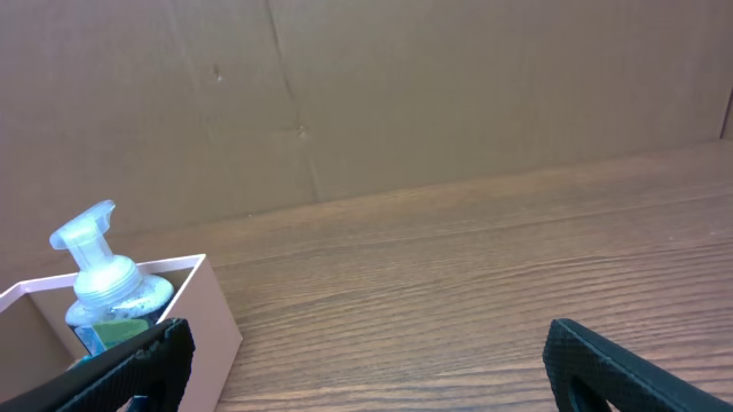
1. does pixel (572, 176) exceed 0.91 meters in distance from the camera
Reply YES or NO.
NO
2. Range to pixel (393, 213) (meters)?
0.559 meters or so.
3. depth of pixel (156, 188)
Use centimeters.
It's 63.0 centimeters away.
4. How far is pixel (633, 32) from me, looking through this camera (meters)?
Roughly 0.524 meters from the viewpoint.
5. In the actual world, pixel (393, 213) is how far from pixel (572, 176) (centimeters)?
About 27.8 centimeters apart.
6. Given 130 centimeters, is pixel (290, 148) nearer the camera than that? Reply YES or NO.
YES
